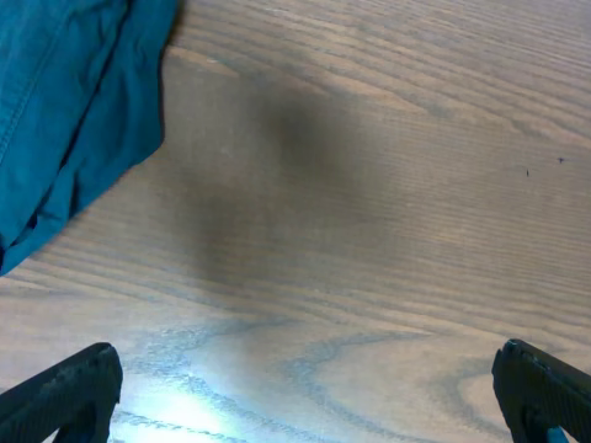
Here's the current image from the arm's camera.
Input: how far is the hand from the fabric at (36, 112) at the finger tips
Output: approx. 9.0 inches
